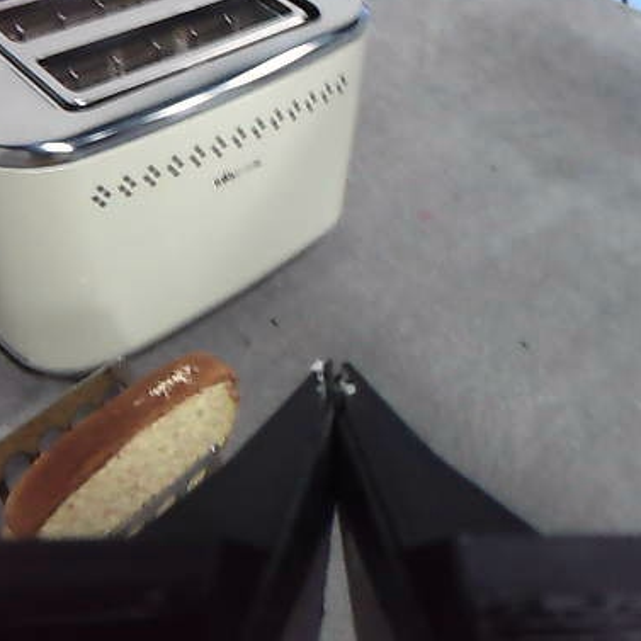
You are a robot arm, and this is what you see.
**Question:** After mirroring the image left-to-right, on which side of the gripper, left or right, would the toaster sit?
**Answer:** Right.

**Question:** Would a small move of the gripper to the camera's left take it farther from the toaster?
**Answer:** No.

